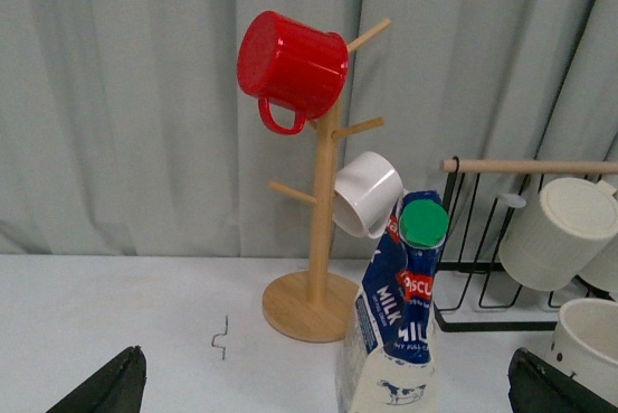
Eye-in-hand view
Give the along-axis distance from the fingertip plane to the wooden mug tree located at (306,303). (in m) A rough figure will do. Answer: 0.34 m.
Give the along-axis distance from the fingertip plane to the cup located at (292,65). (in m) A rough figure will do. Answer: 0.29 m.
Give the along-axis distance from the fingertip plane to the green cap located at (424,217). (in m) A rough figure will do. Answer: 0.19 m.
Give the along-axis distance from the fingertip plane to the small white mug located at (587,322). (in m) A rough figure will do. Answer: 0.25 m.
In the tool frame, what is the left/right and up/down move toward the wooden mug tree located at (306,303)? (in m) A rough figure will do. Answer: 0.02 m to the right, 0.24 m down.
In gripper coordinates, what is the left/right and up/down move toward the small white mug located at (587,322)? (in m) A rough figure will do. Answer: 0.28 m to the right, 0.19 m down.
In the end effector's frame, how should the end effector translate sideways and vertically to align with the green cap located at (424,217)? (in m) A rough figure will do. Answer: 0.09 m to the right, 0.05 m down.
